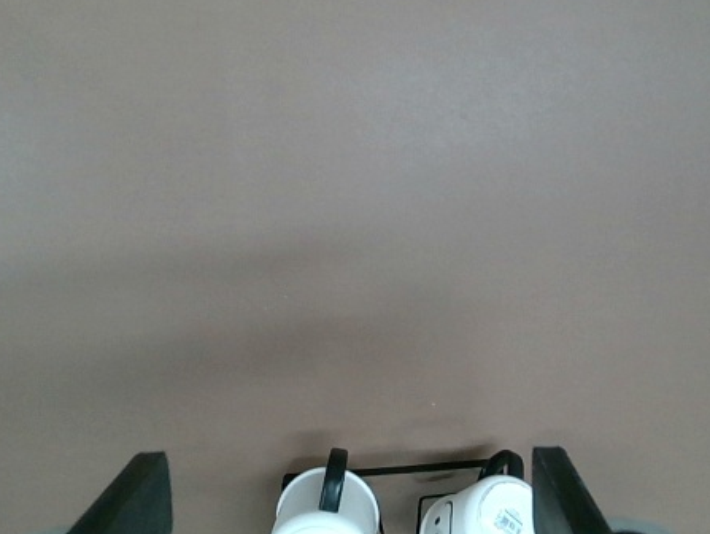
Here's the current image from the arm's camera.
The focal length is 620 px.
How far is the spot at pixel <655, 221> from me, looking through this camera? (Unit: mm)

592 millimeters

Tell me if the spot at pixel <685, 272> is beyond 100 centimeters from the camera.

No

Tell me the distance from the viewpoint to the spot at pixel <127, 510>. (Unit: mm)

132 millimeters

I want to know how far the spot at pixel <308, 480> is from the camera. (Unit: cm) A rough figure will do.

57 centimeters

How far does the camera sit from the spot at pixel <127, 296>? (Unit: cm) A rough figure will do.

62 centimeters

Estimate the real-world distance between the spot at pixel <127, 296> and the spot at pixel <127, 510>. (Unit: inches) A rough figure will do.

21 inches

